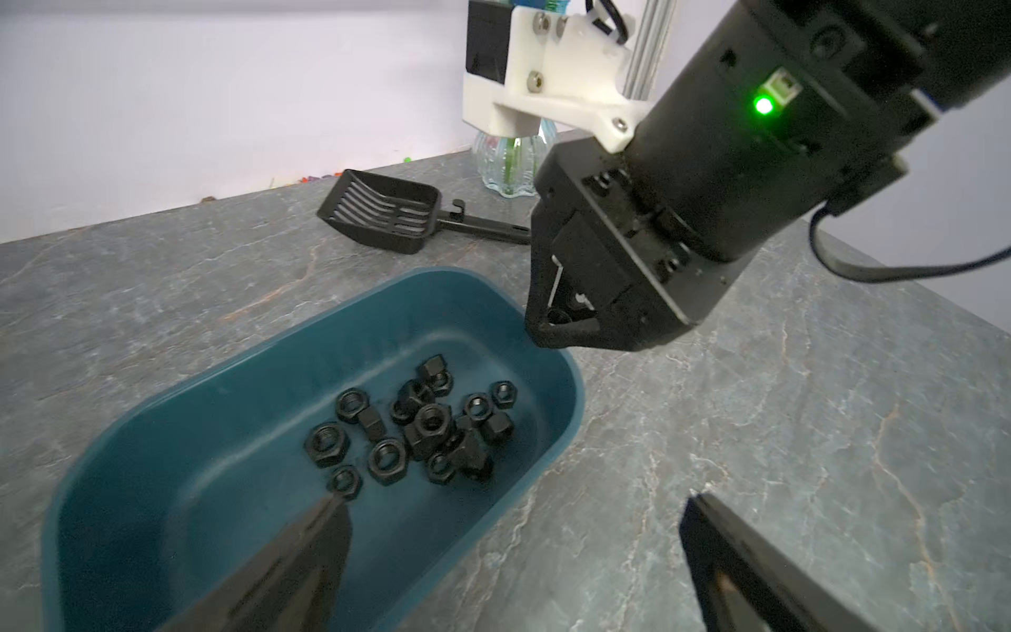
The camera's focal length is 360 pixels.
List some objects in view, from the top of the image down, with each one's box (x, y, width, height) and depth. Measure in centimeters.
black slotted scoop: [316, 170, 214, 84], 41.2 cm
teal plastic bin: [42, 268, 541, 363], 20.6 cm
black hex nut: [417, 354, 37, 43], 26.9 cm
black hex nut: [397, 379, 38, 40], 24.9 cm
black hex nut: [490, 381, 28, 29], 27.9 cm
black hex nut: [335, 388, 35, 35], 26.4 cm
black hex nut: [463, 393, 30, 34], 27.0 cm
black hex nut: [404, 404, 49, 56], 23.8 cm
black hex nut: [357, 405, 29, 38], 23.7 cm
black hex nut: [480, 411, 34, 33], 24.3 cm
black hex nut: [304, 423, 46, 45], 24.2 cm
black hex nut: [444, 430, 49, 51], 22.2 cm
black hex nut: [368, 438, 40, 48], 24.0 cm
black hex nut: [426, 452, 31, 33], 23.9 cm
black hex nut: [328, 465, 35, 36], 22.8 cm

